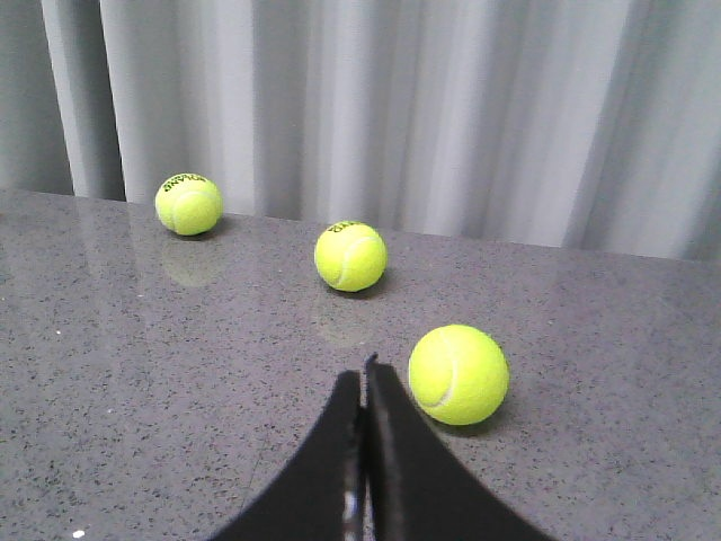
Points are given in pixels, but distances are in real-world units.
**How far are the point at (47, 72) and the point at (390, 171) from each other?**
429 millimeters

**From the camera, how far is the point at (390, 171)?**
681 millimeters

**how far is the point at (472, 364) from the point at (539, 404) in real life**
89 millimeters

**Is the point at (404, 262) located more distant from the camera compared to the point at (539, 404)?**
Yes

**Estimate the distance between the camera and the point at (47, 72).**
674 millimeters

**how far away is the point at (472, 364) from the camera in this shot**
355 millimeters

